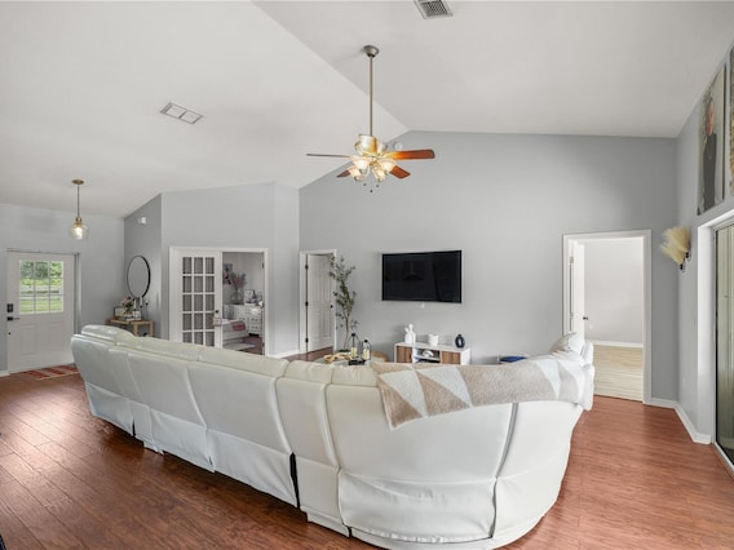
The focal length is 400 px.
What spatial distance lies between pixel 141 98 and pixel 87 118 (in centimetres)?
67

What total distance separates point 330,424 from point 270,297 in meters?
5.00

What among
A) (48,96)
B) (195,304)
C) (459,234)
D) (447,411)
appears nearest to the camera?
(447,411)

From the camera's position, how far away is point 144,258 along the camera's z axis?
22.1ft

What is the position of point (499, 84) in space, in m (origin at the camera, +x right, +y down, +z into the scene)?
(1.23, -1.76, 3.62)

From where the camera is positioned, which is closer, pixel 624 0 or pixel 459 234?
pixel 624 0

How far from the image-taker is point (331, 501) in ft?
7.01

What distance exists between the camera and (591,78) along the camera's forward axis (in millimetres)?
3155

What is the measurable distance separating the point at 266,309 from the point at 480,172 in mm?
4047

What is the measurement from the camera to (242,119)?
464cm

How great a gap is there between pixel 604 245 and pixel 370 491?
780 centimetres

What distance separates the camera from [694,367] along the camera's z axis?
3.47 meters

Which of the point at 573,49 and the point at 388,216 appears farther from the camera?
the point at 388,216

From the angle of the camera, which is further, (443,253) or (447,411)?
(443,253)

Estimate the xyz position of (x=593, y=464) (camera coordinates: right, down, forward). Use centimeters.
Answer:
(173, 144, 295)

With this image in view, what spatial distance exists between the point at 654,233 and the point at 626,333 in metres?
4.25

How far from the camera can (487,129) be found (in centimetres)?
516

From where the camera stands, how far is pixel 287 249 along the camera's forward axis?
7062 mm

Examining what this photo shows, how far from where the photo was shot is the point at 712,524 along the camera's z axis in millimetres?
2206

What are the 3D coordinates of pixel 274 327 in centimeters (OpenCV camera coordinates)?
(-156, 89, 681)

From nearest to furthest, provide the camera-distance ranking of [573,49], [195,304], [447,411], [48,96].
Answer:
[447,411]
[573,49]
[48,96]
[195,304]

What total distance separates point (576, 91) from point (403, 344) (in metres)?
3.81

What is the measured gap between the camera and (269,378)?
218 centimetres
